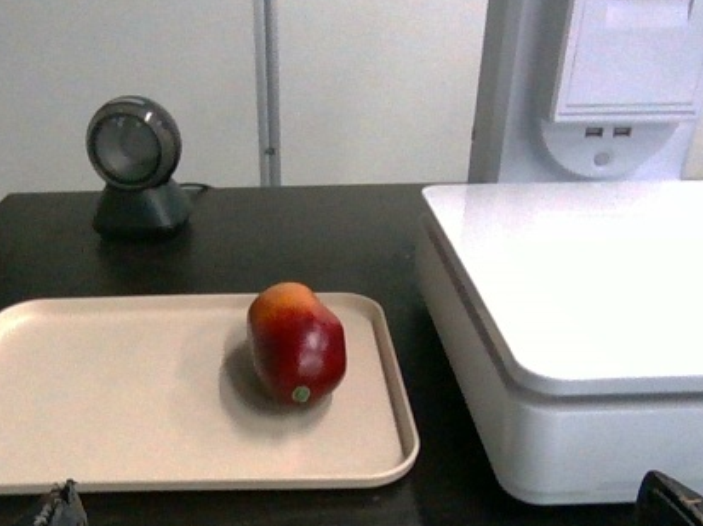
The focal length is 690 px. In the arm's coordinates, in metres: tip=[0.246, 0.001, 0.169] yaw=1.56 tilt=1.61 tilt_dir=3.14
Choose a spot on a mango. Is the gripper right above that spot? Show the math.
Mango: pixel (297, 346)
Going straight down, the gripper lands: below the image
Gap right in the image ≈ -0.009 m
Gap up in the image ≈ 0.288 m
Image right, in the arm's axes = (cos(yaw), sin(yaw)) = (cos(1.56), sin(1.56)) = (0.011, 1.000)
Image up, in the arm's axes = (-sin(yaw), cos(yaw)) = (-1.000, 0.011)
Move = gap right * image right + gap up * image up = -0.009 * (0.011, 1.000) + 0.288 * (-1.000, 0.011) = (-0.288, -0.006) m
New position = tip + move = (0.246, 0.001) + (-0.288, -0.006) = (-0.042, -0.005) m
Length of the move = sqrt((-0.288)^2 + (-0.006)^2) = 0.288 m
Lined up (within 0.02 m)? 0.288 >= 0.02, so no
